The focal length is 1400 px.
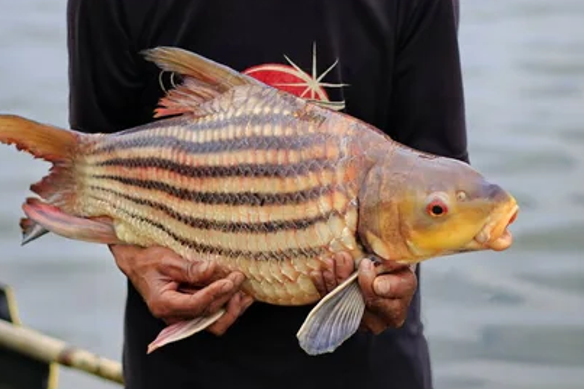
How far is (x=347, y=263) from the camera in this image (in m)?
2.08

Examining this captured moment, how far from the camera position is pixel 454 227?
2.02 m

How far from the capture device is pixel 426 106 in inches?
96.6

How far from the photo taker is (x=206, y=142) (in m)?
2.22

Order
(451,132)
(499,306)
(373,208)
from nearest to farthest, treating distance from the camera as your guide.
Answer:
(373,208) < (451,132) < (499,306)

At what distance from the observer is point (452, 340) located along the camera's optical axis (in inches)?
273

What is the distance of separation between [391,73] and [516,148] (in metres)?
7.37

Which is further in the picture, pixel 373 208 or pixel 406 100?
pixel 406 100

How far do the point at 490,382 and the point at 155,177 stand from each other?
4544 mm

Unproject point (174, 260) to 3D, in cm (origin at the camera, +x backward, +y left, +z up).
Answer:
(-227, 19, -11)

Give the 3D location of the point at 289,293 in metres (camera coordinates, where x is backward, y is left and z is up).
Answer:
(-2.15, 0.00, -0.15)

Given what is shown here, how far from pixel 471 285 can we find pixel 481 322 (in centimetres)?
39

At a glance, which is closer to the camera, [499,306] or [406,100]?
[406,100]

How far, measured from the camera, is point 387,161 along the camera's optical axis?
6.89 ft

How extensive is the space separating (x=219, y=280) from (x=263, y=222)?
4.6 inches

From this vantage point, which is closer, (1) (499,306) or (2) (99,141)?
(2) (99,141)

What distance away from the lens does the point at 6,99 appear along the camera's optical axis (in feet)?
36.7

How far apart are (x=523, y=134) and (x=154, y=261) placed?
7.91 metres

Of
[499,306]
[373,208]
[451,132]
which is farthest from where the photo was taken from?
[499,306]

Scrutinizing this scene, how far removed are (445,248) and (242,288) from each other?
34 centimetres

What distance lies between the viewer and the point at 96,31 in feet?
8.08

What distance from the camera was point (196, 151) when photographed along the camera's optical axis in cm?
222

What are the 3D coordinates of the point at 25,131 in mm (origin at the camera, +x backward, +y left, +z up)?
(-2292, 434, 103)
